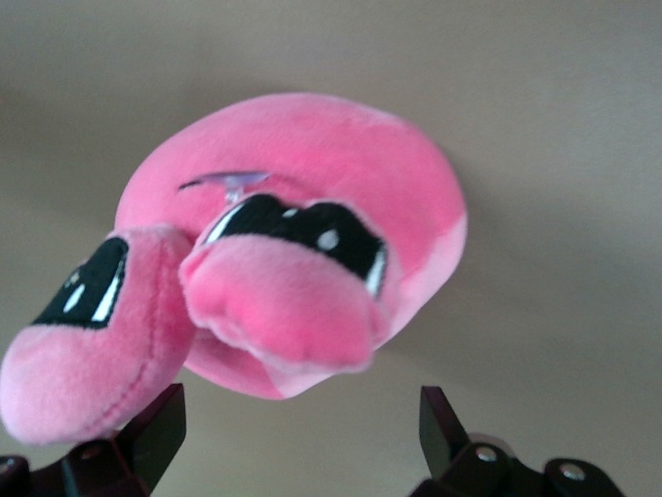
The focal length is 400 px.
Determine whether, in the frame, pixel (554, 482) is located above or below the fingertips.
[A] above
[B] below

B

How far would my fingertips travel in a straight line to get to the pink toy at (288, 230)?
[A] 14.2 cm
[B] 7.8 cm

B

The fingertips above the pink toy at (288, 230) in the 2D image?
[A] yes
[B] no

B

